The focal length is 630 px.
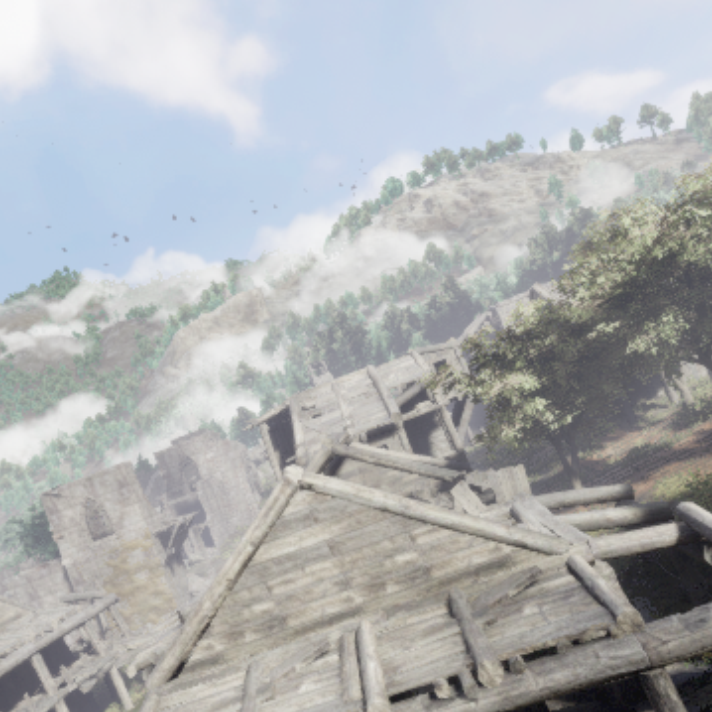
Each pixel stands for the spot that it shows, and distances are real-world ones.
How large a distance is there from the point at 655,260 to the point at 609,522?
9368 mm

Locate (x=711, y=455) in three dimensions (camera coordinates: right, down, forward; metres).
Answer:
(11.12, 3.34, 20.85)

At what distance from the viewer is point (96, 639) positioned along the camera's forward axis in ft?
90.4

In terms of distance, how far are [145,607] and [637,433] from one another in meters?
31.2

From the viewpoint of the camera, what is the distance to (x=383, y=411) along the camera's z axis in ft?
98.7

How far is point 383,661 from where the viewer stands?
10.5 meters

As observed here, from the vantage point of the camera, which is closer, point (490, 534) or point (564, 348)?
point (490, 534)

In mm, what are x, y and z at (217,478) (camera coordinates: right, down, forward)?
(-14655, 13220, 64030)

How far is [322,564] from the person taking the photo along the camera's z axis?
1202 centimetres

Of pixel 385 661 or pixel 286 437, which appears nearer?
pixel 385 661

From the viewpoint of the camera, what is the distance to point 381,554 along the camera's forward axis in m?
12.0

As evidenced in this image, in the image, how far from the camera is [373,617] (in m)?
11.6

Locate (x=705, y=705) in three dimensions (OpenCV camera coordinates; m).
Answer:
(6.05, 6.18, 10.99)

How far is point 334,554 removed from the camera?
473 inches

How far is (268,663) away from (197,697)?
1.49 metres

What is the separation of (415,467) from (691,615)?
11.8 m

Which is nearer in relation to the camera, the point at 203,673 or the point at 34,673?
the point at 203,673

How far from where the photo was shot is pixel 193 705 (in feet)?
36.3

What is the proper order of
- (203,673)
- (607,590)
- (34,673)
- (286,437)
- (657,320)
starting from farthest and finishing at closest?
(286,437), (34,673), (657,320), (203,673), (607,590)

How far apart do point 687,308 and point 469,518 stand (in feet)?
41.8

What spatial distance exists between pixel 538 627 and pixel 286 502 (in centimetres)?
497

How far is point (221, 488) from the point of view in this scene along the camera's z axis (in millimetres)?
63885

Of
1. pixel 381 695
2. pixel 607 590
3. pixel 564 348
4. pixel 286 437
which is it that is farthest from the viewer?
pixel 286 437
